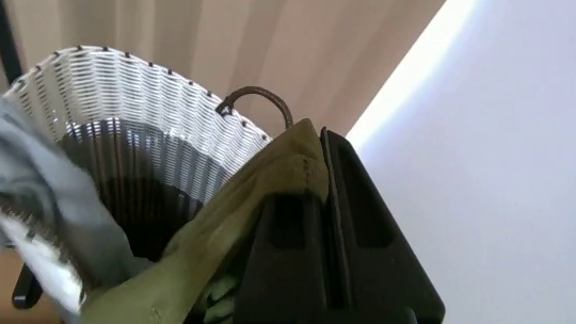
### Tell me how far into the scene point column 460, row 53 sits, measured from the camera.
The distance between the lens and point column 460, row 53 is 68.0 centimetres.

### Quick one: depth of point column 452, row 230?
The distance from the camera to point column 452, row 230 is 64.6 centimetres.

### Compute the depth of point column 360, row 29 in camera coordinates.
Relative to the camera, point column 360, row 29 sits at a depth of 79.6 centimetres.

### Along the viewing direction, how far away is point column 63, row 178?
The camera is separated from point column 63, row 178 by 35.6 centimetres.

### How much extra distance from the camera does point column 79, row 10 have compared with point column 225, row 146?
Relative to the camera, point column 79, row 10 is deeper than point column 225, row 146 by 11.4 centimetres.

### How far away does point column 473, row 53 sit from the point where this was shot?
Along the camera's viewing axis, point column 473, row 53 is 65.2 centimetres out.

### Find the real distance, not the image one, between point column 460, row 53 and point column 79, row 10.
distance from point column 460, row 53 to point column 79, row 10 is roughly 77.0 centimetres

